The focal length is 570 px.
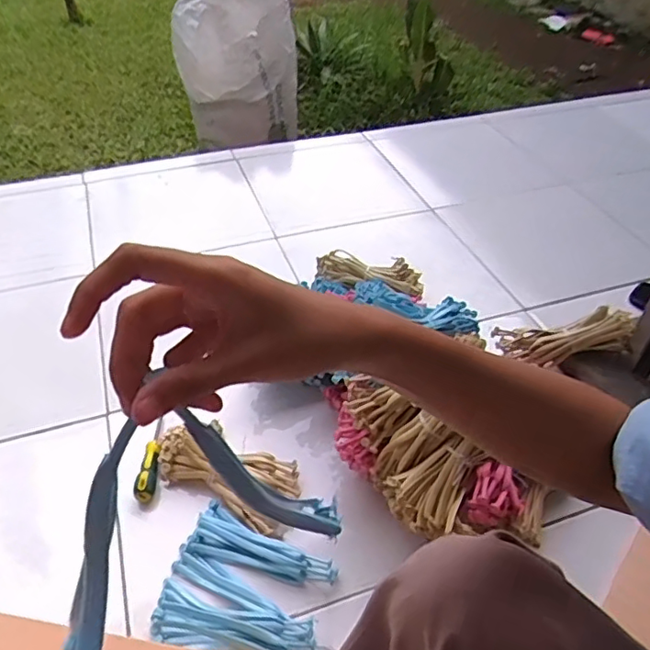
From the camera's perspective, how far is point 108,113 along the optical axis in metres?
2.229

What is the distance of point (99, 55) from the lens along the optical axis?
8.253ft

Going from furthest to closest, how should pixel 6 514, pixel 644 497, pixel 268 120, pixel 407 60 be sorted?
pixel 407 60
pixel 268 120
pixel 6 514
pixel 644 497

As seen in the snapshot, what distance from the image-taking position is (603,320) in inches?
35.93

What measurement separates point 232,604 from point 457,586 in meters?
0.448

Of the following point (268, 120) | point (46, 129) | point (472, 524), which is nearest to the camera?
point (472, 524)

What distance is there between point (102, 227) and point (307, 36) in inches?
54.61

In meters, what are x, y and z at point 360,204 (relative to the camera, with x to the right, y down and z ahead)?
(0.104, -0.355, 1.684)

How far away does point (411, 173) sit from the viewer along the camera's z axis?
6.400 ft

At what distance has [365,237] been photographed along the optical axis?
135.4 cm

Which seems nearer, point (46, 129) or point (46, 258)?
point (46, 258)

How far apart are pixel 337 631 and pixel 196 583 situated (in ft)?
0.605

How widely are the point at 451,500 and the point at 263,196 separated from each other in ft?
4.317

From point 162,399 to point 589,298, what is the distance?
1035 mm

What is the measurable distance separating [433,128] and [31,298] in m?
1.158

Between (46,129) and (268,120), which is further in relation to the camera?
(46,129)

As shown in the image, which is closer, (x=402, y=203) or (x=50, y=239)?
(x=50, y=239)

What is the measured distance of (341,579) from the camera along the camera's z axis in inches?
28.75

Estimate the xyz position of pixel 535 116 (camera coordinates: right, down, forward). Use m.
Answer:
(0.596, -0.591, 1.621)

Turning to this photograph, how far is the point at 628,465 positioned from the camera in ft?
1.027

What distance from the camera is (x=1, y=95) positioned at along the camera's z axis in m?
2.239

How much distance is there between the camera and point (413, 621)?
13.93 inches

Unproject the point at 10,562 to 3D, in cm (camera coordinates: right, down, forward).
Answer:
(-49.8, 37.6, 90.7)
